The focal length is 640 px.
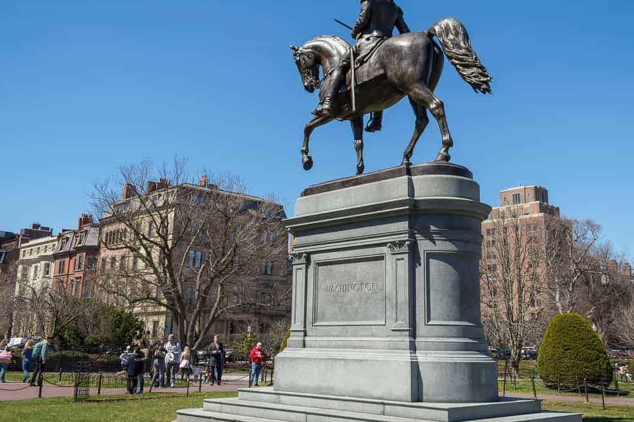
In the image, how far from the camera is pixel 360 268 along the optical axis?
11912 mm

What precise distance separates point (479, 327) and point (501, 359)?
4795 cm

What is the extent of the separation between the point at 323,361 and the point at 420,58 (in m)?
5.94

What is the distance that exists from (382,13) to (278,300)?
3591 centimetres

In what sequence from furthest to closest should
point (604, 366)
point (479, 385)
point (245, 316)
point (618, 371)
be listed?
1. point (245, 316)
2. point (618, 371)
3. point (604, 366)
4. point (479, 385)

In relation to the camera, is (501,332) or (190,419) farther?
(501,332)

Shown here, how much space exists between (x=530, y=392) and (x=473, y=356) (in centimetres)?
1450

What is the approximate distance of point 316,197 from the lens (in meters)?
13.2

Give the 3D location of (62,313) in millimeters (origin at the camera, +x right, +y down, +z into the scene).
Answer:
(-21221, 8528, 55440)

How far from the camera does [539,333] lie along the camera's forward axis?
52.7 meters

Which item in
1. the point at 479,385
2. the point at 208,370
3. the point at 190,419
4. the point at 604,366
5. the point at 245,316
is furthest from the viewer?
the point at 245,316

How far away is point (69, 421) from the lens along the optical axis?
13234 millimetres

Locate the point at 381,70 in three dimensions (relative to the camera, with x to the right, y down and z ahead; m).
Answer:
(1.29, -2.80, 12.57)

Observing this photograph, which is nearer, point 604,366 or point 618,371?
point 604,366

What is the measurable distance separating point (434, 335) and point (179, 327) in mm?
31526

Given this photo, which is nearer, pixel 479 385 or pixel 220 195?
pixel 479 385

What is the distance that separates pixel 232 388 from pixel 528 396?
11.1 metres

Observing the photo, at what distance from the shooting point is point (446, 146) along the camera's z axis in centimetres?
1185

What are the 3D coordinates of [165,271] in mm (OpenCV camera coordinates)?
(-9316, 3722, 40387)

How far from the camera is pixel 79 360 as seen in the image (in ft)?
120

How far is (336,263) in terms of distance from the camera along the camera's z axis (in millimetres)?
12343

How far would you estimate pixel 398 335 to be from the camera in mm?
10843

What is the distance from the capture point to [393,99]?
42.9 ft
